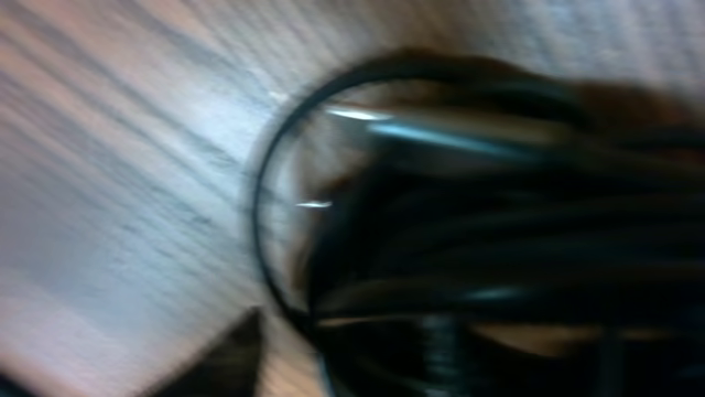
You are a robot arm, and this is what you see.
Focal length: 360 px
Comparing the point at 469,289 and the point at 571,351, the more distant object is the point at 571,351.
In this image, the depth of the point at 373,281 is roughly 81 mm.
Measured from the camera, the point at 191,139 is 85 mm away.
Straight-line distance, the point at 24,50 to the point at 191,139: 42 mm.
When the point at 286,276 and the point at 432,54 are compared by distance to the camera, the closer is the point at 432,54.
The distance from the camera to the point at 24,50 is 81 mm.
